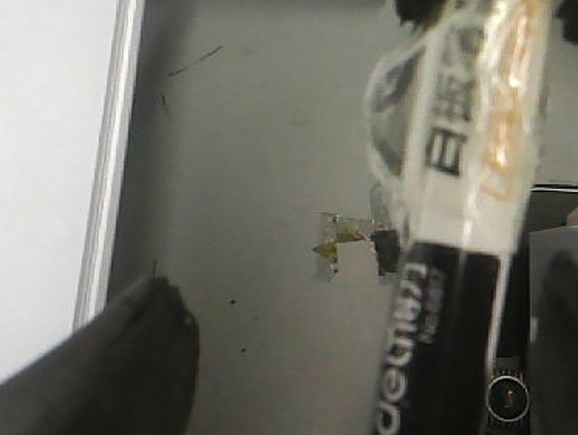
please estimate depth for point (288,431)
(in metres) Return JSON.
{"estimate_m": 1.046}
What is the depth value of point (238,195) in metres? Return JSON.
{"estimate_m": 1.108}
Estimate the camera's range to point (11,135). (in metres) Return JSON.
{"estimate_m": 0.386}
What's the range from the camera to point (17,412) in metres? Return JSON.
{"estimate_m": 0.086}
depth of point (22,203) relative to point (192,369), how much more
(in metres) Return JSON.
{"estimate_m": 0.262}
